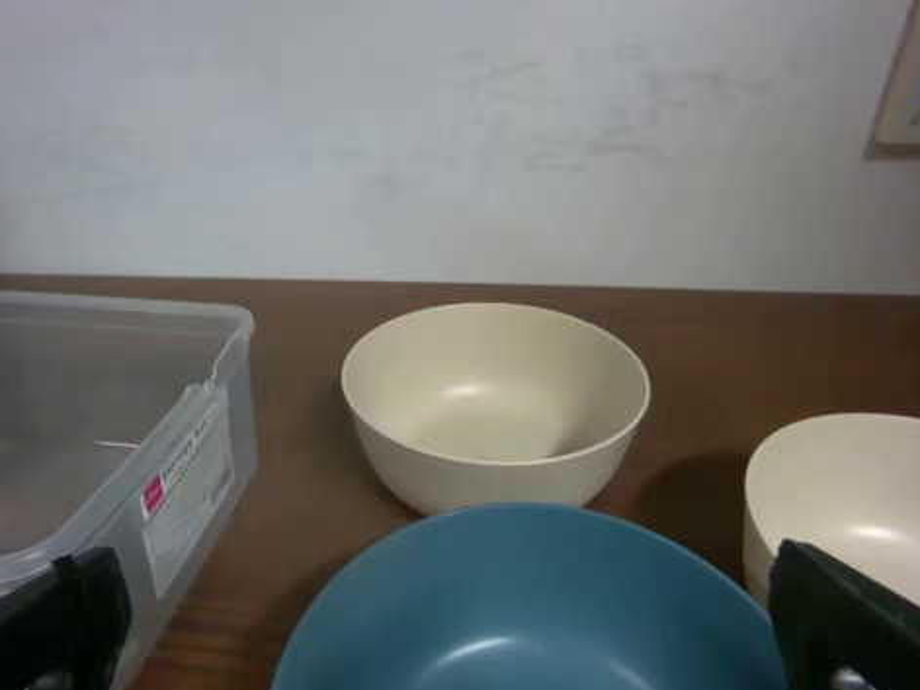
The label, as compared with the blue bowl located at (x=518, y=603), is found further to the left in the image.
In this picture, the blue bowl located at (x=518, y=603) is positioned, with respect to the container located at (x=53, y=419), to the right.
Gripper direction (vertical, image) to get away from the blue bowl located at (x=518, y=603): up.
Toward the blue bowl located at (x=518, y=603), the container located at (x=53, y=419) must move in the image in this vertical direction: down.
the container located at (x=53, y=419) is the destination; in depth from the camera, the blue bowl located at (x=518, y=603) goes farther
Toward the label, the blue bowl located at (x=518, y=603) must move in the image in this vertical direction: up.
